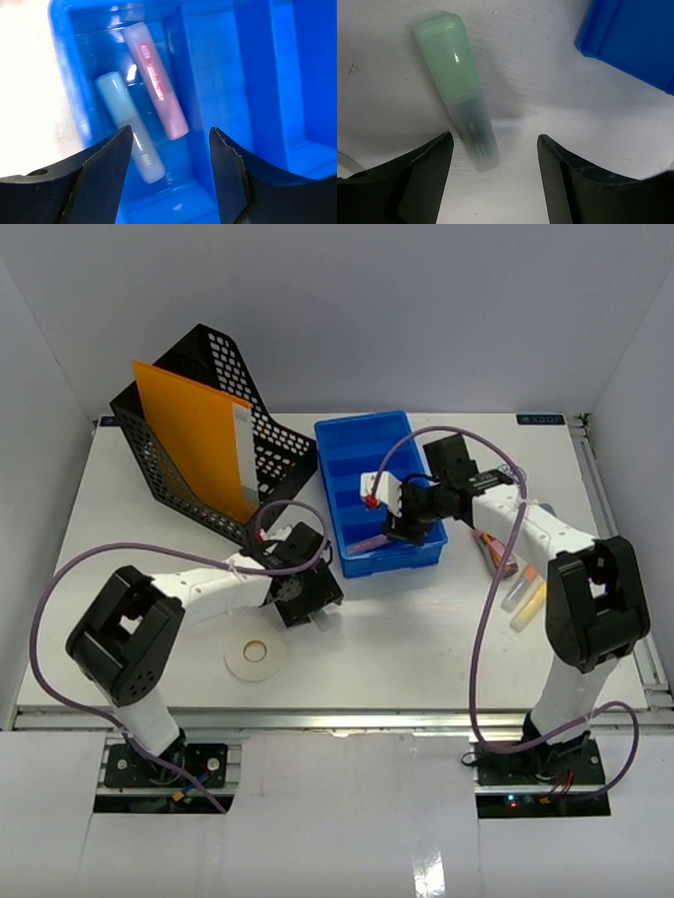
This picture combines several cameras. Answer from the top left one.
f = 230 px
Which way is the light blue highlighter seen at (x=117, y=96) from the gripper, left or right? left
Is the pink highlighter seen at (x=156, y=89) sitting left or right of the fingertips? left
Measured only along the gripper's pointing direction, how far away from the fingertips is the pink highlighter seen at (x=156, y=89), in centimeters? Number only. 6.7
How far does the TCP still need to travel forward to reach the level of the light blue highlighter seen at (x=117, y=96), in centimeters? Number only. 5.4
